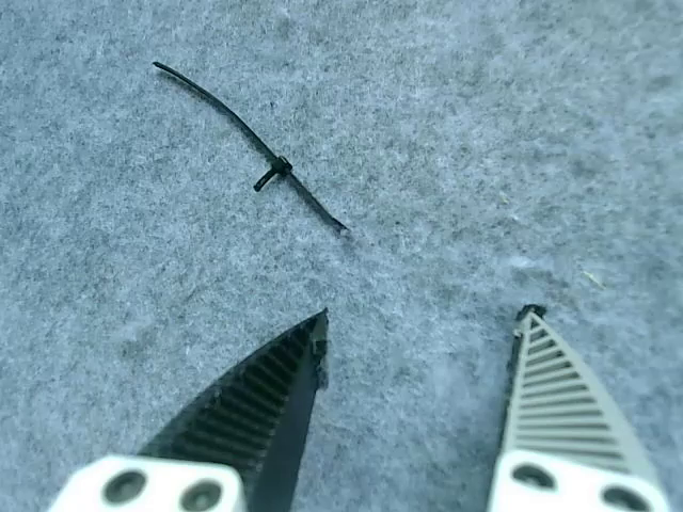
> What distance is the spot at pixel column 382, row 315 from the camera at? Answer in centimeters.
13.6
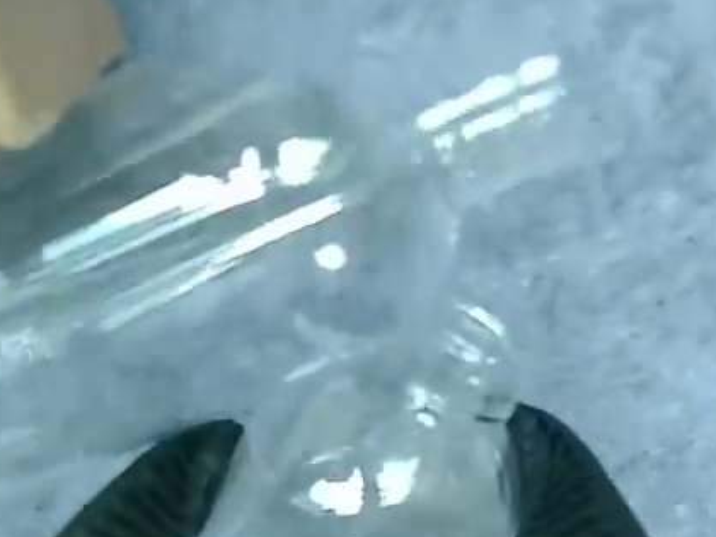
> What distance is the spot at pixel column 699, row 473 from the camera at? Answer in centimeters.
13.9
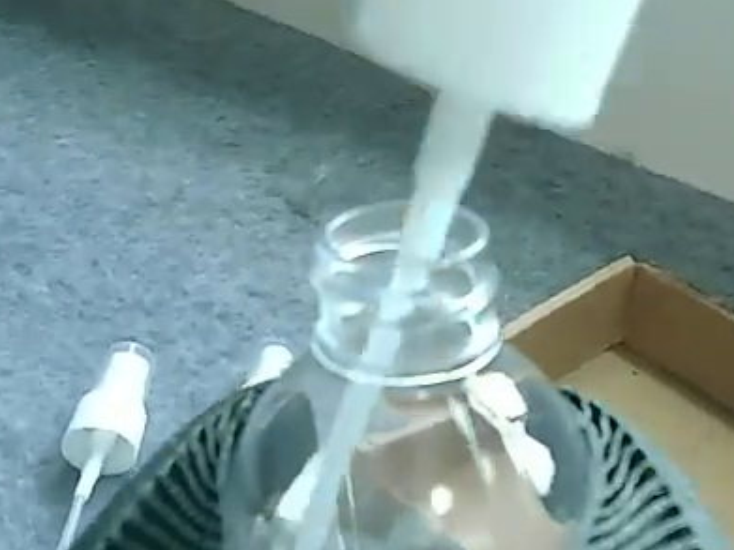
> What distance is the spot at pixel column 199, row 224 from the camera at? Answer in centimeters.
40.0
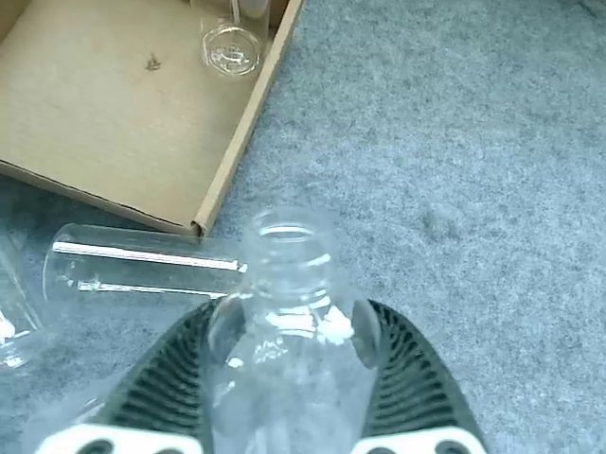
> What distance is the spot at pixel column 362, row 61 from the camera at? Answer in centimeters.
28.2
